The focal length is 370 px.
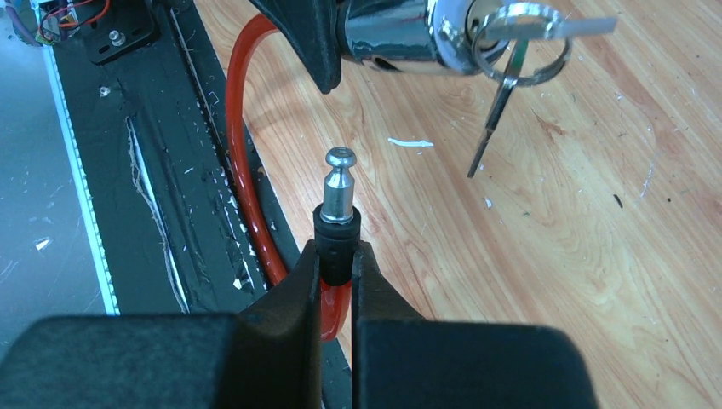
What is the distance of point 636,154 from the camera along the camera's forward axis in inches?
9.73

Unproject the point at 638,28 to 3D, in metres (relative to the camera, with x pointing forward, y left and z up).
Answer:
(0.266, -0.206, 0.127)

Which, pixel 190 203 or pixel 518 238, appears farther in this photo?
pixel 190 203

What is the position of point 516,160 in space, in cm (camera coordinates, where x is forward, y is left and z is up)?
(26.0, -11.3, 3.0)

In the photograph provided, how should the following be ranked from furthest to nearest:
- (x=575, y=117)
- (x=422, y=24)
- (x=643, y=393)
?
(x=575, y=117)
(x=643, y=393)
(x=422, y=24)

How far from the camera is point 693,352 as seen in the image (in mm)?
217

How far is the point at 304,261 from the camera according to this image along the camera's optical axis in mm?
116

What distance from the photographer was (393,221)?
265mm

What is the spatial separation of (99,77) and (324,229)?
0.341 m

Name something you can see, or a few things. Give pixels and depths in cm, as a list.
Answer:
- key [544,25]: 6.2 cm
- barrel [400,34]: 8.5 cm

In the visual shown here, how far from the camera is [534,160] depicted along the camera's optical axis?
258 mm

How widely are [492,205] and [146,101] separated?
1.002 ft

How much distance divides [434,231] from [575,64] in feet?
0.533

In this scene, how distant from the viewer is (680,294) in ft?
0.738

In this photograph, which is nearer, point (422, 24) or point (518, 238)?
point (422, 24)

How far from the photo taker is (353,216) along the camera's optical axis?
4.81 inches

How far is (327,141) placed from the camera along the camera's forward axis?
0.288 meters
